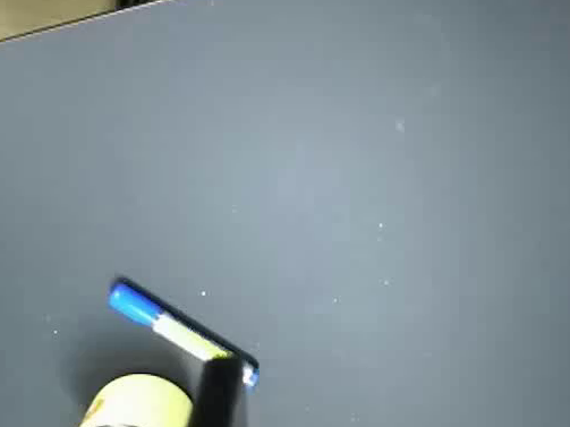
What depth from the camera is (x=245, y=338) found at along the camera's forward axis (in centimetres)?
65.0

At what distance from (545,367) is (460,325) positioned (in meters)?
0.081

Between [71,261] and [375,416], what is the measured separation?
0.889 feet

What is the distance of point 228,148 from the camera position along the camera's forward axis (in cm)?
60.2

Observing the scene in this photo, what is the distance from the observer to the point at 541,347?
2.123 feet

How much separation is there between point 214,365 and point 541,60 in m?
0.487

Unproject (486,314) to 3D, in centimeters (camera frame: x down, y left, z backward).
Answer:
(7.9, -15.8, -63.9)

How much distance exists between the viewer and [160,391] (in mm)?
646

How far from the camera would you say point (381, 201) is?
0.611m

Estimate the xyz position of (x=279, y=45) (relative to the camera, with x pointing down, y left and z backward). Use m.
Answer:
(-0.113, 0.003, -0.579)

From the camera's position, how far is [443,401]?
664 millimetres

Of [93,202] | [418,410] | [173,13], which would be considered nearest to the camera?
[173,13]

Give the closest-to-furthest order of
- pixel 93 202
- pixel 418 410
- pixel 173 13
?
pixel 173 13, pixel 93 202, pixel 418 410

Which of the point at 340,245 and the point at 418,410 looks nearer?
the point at 340,245

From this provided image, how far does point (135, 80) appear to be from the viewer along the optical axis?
589mm

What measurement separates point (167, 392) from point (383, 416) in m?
0.177

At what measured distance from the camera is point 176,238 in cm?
62.4

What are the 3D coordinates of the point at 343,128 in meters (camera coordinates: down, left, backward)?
(-0.060, -0.042, -0.596)

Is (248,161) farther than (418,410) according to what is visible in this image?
No

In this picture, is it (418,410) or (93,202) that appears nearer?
(93,202)

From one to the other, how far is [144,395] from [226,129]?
211 millimetres

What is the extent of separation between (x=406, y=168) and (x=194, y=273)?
0.177 m

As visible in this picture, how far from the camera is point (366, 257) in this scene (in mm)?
626
